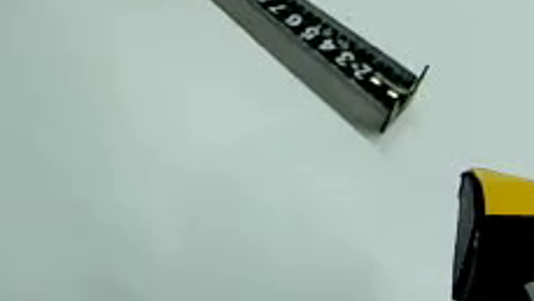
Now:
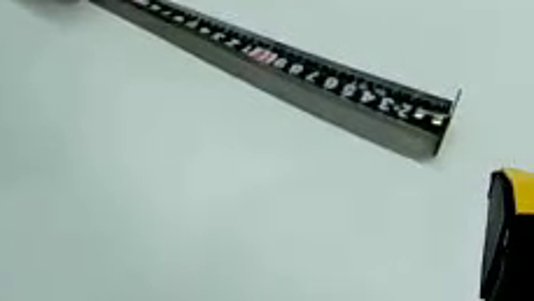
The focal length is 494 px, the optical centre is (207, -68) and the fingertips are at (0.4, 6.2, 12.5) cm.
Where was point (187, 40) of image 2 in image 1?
out of view
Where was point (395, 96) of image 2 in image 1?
[357, 53]
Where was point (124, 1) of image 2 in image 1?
out of view
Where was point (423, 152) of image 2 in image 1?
[371, 125]
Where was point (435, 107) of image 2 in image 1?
[397, 77]
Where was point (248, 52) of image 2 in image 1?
out of view
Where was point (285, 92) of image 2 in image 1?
[247, 20]
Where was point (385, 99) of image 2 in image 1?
[346, 53]
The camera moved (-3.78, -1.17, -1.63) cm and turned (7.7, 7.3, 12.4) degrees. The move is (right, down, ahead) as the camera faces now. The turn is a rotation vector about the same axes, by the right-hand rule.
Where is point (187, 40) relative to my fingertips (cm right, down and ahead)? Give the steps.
In image 1: out of view, so can't triangulate
Estimated depth ≈ 27.2 cm
Right of the camera ≈ -1.1 cm
Down from the camera ≈ 6.1 cm
Offset = (right, down, depth) - fingertips = (-1.1, 6.1, 27.2) - (0.4, 6.2, 12.5) = (-1.5, -0.1, 14.7) cm
Between the fingers? no
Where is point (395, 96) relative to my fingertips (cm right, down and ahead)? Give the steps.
In image 1: (357, 53)
Lens distortion: too large to triangulate
Estimated depth ≈ 21.1 cm
Right of the camera ≈ 8.8 cm
Down from the camera ≈ 7.7 cm
Offset = (right, down, depth) - fingertips = (8.8, 7.7, 21.1) - (0.4, 6.2, 12.5) = (8.4, 1.5, 8.6) cm
Between the fingers? no
